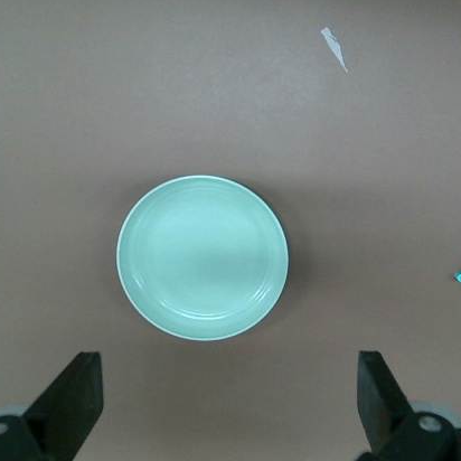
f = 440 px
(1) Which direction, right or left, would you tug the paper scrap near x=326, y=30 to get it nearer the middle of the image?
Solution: left
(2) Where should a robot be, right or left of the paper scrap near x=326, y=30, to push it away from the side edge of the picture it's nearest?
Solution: right
